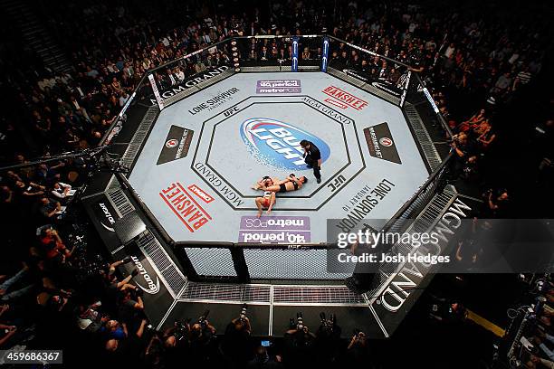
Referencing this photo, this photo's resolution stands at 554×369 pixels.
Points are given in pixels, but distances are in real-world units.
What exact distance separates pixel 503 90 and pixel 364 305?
381 inches

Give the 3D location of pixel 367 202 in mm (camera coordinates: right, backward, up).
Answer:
(2334, -7637, -453)

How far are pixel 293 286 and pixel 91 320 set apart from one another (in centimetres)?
363

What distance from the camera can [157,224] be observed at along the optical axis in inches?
212

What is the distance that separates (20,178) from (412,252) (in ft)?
32.2

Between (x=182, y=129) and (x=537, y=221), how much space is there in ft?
32.6

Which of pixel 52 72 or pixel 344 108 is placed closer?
pixel 344 108

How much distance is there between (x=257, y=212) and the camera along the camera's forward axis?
7.50 m

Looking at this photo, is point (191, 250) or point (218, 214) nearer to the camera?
point (191, 250)

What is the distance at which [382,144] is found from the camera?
930 centimetres

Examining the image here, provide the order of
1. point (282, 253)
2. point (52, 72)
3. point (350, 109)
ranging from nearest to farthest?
1. point (282, 253)
2. point (350, 109)
3. point (52, 72)

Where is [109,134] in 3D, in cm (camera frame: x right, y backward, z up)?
(-466, -830, 140)

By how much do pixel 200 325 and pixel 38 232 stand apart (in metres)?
4.44

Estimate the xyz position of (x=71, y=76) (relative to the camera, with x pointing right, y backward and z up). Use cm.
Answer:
(-878, -1274, 463)

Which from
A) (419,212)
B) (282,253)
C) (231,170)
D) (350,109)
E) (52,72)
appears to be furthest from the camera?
(52,72)

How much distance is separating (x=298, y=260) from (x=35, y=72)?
1417 centimetres

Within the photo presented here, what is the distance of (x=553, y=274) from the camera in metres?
5.87

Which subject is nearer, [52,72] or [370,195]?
[370,195]

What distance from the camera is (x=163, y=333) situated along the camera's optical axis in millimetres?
5125

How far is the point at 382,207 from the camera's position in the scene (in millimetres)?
7508

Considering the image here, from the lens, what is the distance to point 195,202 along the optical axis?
7.80 metres

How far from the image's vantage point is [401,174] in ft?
27.4

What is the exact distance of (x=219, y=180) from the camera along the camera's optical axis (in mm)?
8328
